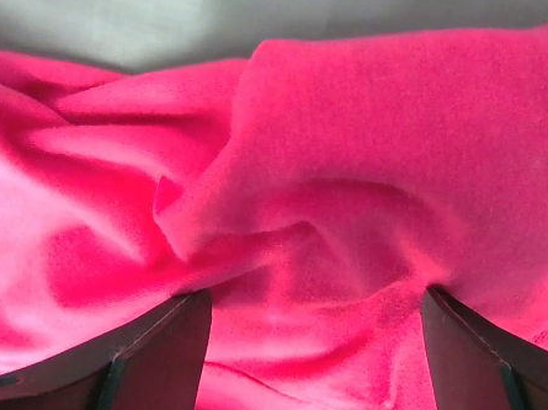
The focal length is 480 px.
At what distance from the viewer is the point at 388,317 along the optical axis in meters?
0.139

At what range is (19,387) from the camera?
0.070 metres

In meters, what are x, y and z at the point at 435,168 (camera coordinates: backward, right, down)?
(-0.113, 0.039, -0.009)

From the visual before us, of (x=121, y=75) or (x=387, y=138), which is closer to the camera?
(x=387, y=138)

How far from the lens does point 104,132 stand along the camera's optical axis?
0.422 feet

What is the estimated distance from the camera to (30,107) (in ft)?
0.429

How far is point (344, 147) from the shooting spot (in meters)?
0.113

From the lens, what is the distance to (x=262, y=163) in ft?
0.380

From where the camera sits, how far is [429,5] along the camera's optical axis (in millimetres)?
109

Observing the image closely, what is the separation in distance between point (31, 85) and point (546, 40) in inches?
5.06

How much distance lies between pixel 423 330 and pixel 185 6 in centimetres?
11.0

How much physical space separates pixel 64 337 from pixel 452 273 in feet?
0.389

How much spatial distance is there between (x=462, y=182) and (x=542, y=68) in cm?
3.1

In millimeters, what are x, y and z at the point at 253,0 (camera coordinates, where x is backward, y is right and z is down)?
(-119, -5, -48)

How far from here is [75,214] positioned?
13.5 cm

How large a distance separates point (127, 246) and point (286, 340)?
0.175 feet

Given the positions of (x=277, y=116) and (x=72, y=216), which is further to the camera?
(x=72, y=216)

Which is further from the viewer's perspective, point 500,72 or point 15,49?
point 15,49

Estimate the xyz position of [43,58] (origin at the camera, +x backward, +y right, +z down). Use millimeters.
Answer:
(-134, -59, -38)

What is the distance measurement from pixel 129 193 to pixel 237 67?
1.73 inches

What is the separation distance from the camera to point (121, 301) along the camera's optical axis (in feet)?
0.461
